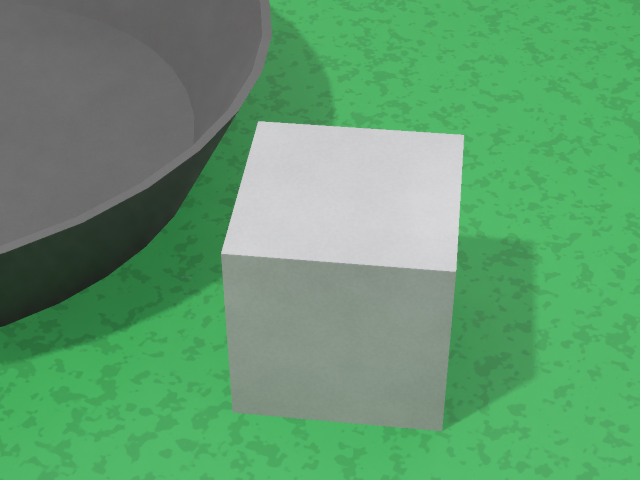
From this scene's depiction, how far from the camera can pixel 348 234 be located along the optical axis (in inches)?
11.62

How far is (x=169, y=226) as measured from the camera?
1.260ft

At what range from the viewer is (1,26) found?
0.47 m

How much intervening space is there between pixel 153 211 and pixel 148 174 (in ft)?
0.17

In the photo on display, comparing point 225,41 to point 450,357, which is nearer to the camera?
point 450,357

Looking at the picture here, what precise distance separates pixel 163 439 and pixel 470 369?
0.08 meters

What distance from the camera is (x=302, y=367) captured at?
31.1 cm

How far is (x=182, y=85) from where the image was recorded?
0.44m

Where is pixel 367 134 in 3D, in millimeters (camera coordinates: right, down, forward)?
(12, -28, 327)

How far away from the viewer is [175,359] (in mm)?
340

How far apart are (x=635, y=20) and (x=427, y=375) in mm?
229

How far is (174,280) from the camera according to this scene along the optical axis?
36.5 cm

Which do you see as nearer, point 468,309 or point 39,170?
point 468,309

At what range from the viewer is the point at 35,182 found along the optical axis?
395 mm

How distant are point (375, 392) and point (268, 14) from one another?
0.14m

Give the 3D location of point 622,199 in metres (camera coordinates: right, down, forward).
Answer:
(0.096, -0.013, 0.393)
